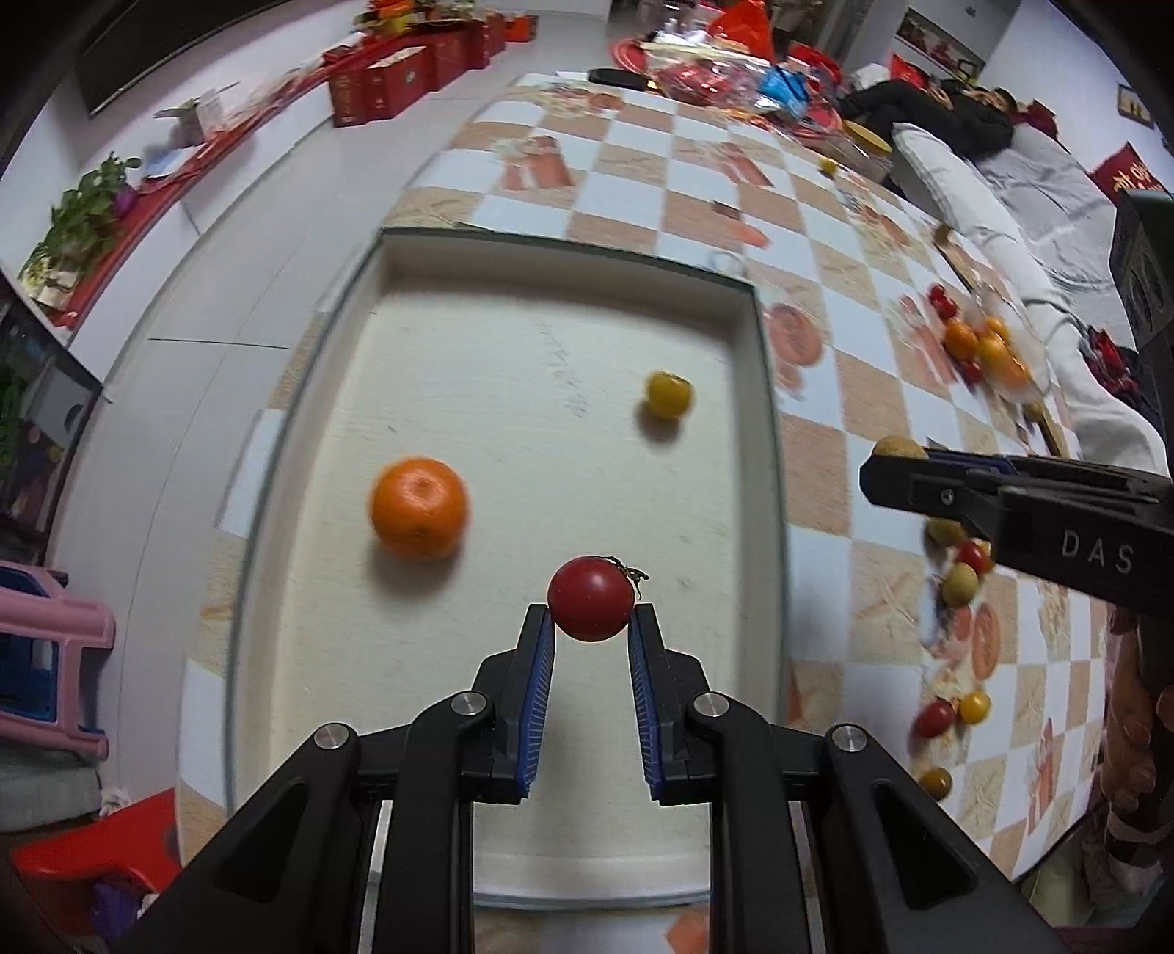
Which of the yellow tomato at (666, 393) or the red cherry tomato at (591, 599) has the larger y coordinate if y increases downward in the image?
Answer: the red cherry tomato
If they were matching objects, which would take up fewer pixels in this wrist-camera shot, the red cherry tomato at (591, 599) or the yellow tomato at (666, 393)?
Answer: the yellow tomato
